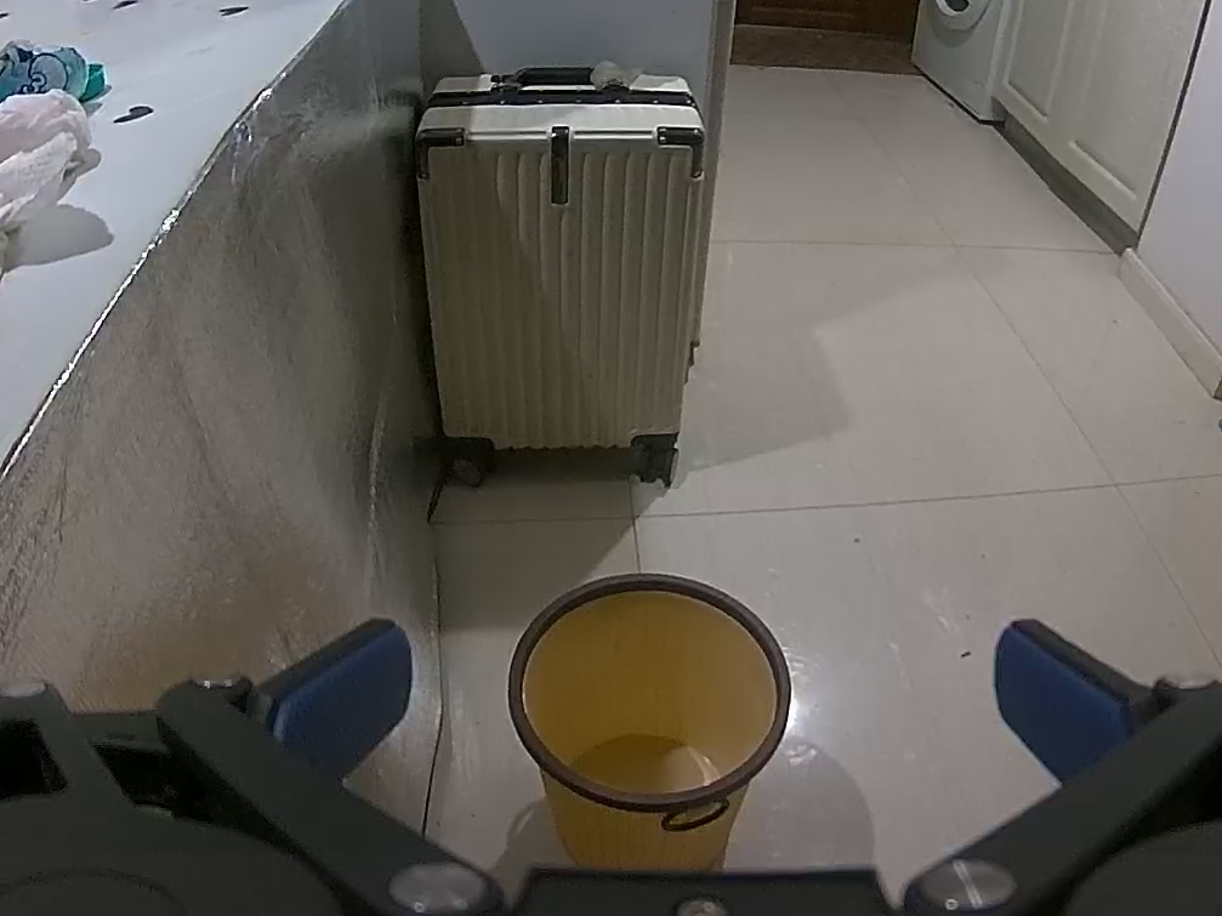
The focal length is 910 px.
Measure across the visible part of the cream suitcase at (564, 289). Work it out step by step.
True size ≈ 53.1 cm
Edge pixels: (560, 68), (568, 451)
Size in the image = √((568 - 560)² + (451 - 68)²) = 383 px
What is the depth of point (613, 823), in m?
0.737
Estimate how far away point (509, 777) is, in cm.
94.4
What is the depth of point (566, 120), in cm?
101.2
